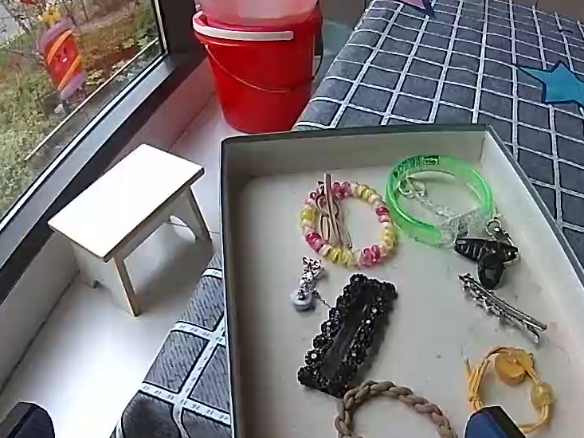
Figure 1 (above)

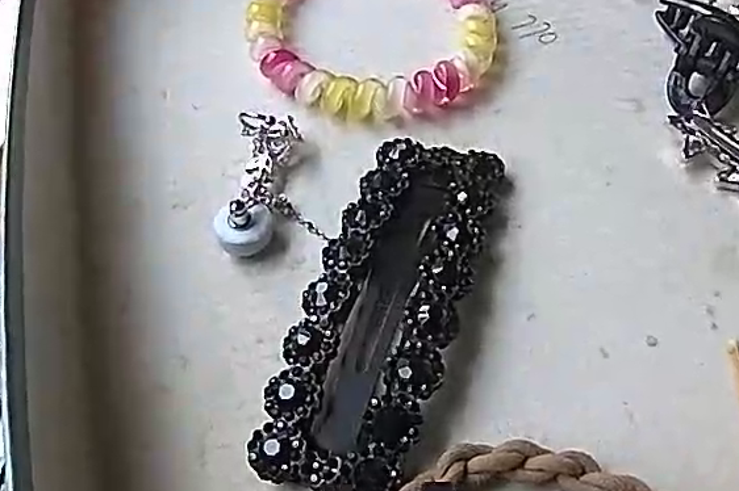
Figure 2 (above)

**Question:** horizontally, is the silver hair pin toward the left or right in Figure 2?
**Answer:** left

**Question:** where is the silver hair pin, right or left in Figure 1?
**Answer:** right

